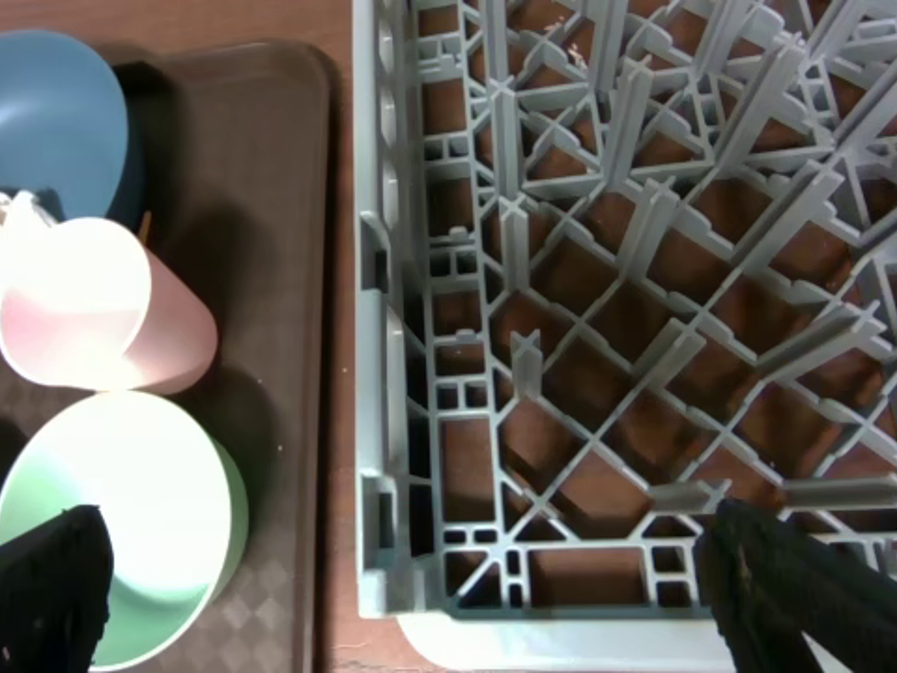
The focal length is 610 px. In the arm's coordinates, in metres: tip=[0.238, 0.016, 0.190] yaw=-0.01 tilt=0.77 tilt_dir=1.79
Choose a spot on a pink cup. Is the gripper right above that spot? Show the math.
Pink cup: at (103, 307)
Where the gripper would land: (485, 541)
Error right in the picture ≈ -0.179 m
Error up in the picture ≈ 0.107 m
Picture right, in the arm's axes = (cos(yaw), sin(yaw)) = (cos(-0.01), sin(-0.01)) = (1.000, -0.010)
Picture up, in the arm's axes = (-sin(yaw), cos(yaw)) = (0.010, 1.000)
Move = error right × picture right + error up × picture up = -0.179 × (1.000, -0.010) + 0.107 × (0.010, 1.000) = (-0.178, 0.109) m
Goal = tip + move = (0.238, 0.016) + (-0.178, 0.109) = (0.060, 0.125) m
Distance to move = √((-0.178)² + 0.109²) = 0.209 m
Lined up (within 0.02 m)? 0.209 ≥ 0.02, so no
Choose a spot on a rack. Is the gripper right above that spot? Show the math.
Rack: at (647, 281)
Where the gripper would land: (485, 541)
Error right in the picture ≈ 0.081 m
Error up in the picture ≈ 0.117 m
Picture right, in the arm's axes = (cos(yaw), sin(yaw)) = (cos(-0.01), sin(-0.01)) = (1.000, -0.010)
Picture up, in the arm's axes = (-sin(yaw), cos(yaw)) = (0.010, 1.000)
Move = error right × picture right + error up × picture up = 0.081 × (1.000, -0.010) + 0.117 × (0.010, 1.000) = (0.082, 0.116) m
Goal = tip + move = (0.238, 0.016) + (0.082, 0.116) = (0.320, 0.132) m
Distance to move = √(0.082² + 0.116²) = 0.142 m
Lined up (within 0.02 m)? 0.142 ≥ 0.02, so no
